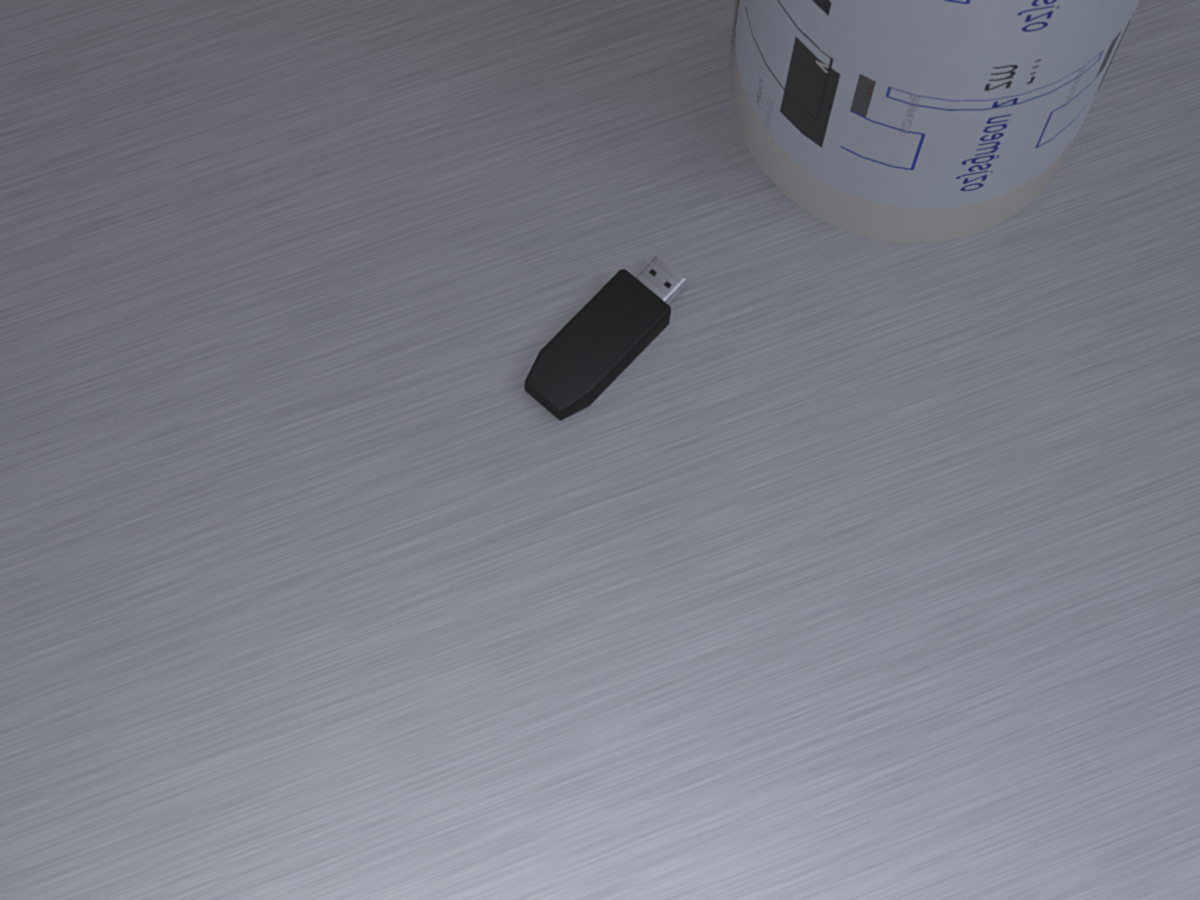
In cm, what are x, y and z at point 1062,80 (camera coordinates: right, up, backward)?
(7.8, 6.2, -41.3)

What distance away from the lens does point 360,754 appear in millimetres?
427

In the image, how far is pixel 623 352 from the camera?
1.465ft

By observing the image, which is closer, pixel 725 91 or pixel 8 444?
pixel 8 444

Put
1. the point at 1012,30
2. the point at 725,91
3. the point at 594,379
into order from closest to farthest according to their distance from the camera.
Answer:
the point at 1012,30
the point at 594,379
the point at 725,91

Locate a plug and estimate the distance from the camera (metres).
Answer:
[603, 338], 0.447 metres

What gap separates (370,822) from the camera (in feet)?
1.389

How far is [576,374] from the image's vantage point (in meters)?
0.445

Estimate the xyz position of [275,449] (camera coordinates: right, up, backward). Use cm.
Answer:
(-5.9, 0.0, -44.6)

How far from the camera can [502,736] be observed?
1.408ft

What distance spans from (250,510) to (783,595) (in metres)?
0.097

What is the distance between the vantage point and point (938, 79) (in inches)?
15.89

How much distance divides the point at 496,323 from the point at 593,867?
103mm

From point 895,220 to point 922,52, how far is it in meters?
0.062

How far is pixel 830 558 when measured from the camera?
1.450 feet

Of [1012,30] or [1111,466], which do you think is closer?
[1012,30]

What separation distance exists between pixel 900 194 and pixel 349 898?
0.159m

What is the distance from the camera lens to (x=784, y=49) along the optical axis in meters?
0.425
